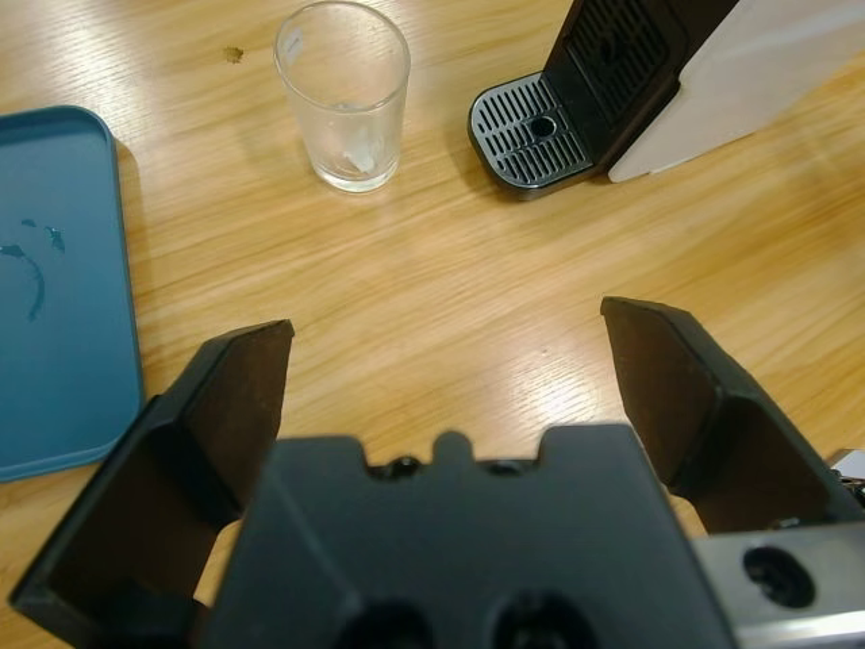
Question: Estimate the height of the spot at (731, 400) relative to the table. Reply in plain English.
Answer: It's 21.1 centimeters up.

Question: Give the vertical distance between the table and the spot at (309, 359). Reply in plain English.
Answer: Its height is 0.0 centimeters.

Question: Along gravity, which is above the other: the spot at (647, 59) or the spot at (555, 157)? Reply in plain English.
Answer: The spot at (647, 59) is higher.

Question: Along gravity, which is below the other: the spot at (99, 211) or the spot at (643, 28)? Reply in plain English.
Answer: It's the spot at (99, 211).

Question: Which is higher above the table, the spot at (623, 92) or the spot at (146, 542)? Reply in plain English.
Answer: The spot at (146, 542) is higher.

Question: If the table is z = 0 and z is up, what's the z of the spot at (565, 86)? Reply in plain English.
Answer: It's 4.0 centimeters up.

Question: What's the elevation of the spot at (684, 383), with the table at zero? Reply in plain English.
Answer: Its height is 20.0 centimeters.

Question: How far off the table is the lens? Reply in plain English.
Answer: It's 27.5 centimeters up.

